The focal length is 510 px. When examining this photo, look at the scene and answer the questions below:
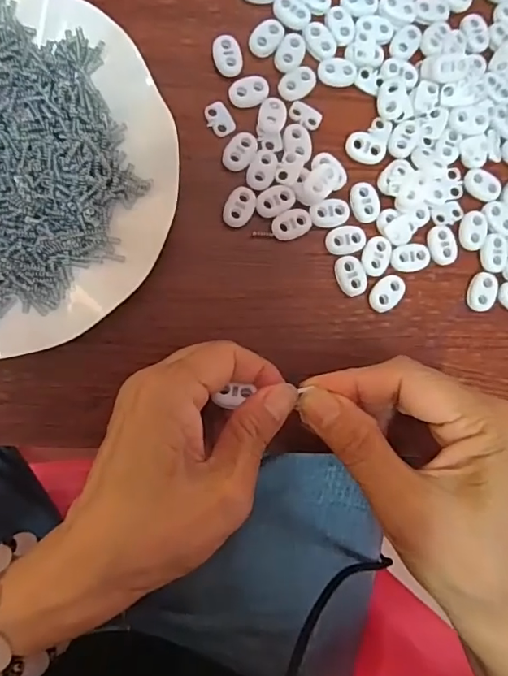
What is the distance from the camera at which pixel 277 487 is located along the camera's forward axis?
41.0cm

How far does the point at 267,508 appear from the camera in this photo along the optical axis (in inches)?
16.05

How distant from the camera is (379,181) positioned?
29.8 cm

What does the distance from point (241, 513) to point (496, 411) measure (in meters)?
0.107

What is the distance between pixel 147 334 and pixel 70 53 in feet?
0.490

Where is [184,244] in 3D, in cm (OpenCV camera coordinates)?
(-3.9, -5.2, 27.9)

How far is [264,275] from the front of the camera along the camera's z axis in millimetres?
286

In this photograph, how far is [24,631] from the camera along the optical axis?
0.188 m

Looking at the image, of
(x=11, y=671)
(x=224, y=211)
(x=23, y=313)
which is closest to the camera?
(x=11, y=671)

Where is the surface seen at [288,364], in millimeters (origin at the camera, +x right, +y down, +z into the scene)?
(18, 15, 292)

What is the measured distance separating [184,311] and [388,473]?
0.135 meters

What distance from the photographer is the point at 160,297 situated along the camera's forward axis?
276 mm

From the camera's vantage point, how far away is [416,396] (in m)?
0.219

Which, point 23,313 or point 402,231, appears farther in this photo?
point 402,231

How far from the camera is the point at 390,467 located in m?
0.210

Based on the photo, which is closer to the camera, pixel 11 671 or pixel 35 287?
pixel 11 671

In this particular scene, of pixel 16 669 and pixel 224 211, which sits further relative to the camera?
pixel 224 211

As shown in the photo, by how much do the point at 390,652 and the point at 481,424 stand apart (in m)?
0.282

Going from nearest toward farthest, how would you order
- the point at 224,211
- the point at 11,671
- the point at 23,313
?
the point at 11,671 < the point at 23,313 < the point at 224,211

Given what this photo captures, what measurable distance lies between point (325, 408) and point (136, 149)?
0.160 m

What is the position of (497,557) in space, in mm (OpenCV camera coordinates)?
(91, 83, 203)

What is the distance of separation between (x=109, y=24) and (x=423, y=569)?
29.0cm

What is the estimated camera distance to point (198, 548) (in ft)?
0.631
